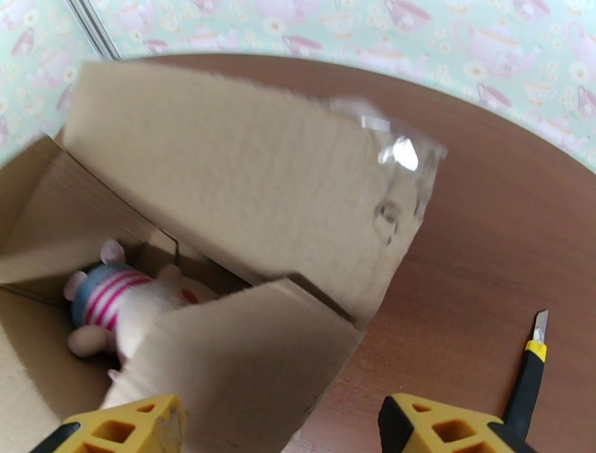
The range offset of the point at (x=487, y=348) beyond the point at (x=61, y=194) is 2.2 inches.
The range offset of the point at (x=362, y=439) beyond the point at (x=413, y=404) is 6.3 inches.
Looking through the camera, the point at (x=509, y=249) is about 10.9 inches away.
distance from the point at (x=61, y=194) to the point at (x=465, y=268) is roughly 14.5 inches
